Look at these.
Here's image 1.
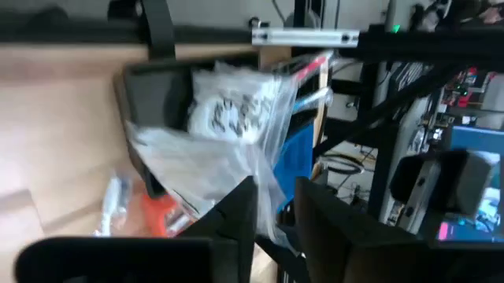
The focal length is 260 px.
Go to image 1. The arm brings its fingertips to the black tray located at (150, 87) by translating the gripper 4.2 inches left, 0.7 inches up and 5.9 inches forward.
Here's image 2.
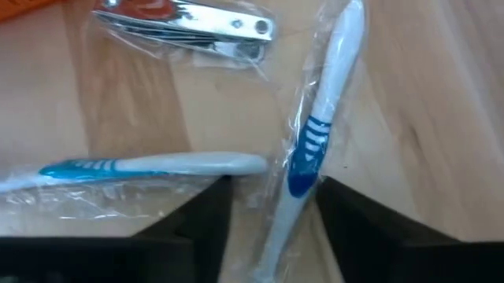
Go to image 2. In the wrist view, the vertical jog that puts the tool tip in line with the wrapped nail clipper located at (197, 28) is 2.4 inches up.
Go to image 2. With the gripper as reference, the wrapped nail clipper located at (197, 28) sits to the left.
